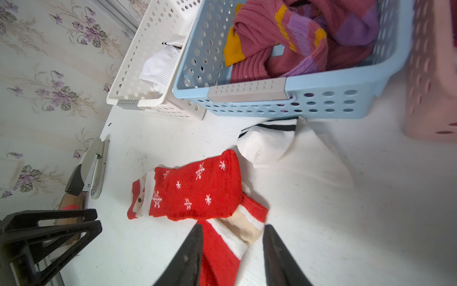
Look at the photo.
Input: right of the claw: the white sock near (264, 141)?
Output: yep
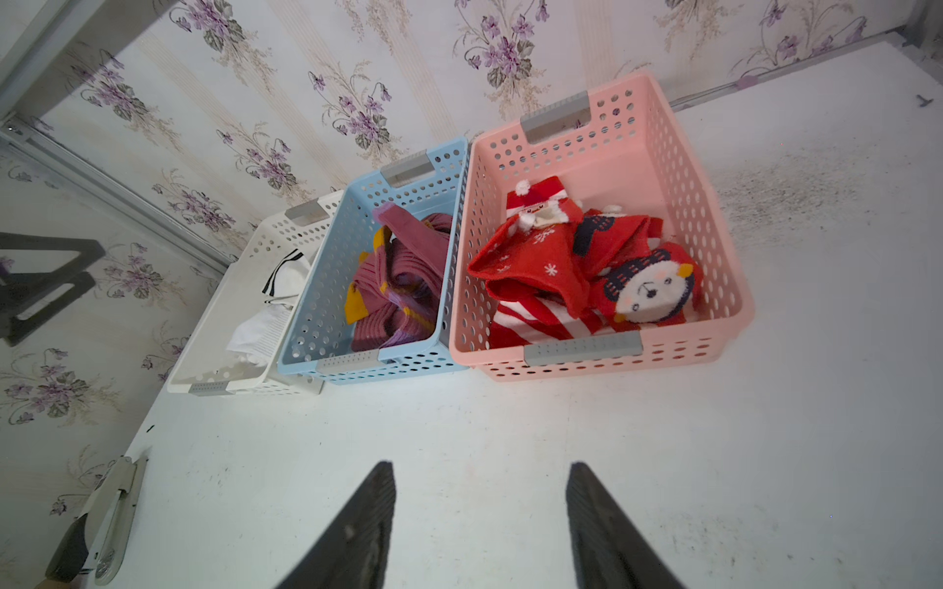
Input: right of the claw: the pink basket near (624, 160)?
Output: yep
